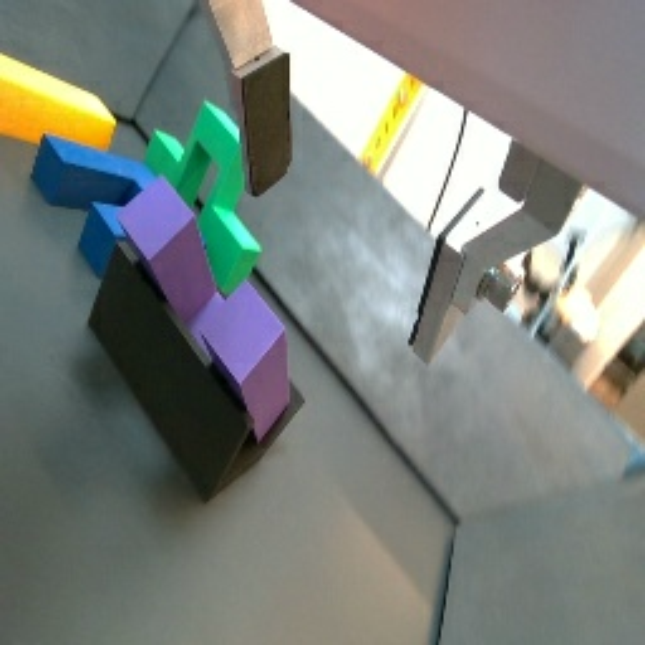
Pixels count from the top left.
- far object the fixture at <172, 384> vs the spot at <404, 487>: the spot at <404, 487>
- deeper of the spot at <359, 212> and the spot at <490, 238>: the spot at <359, 212>
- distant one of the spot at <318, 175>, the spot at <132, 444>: the spot at <318, 175>
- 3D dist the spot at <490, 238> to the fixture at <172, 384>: 18.5 cm
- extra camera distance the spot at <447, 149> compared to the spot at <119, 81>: 8.3 cm
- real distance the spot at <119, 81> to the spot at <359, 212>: 33.6 cm
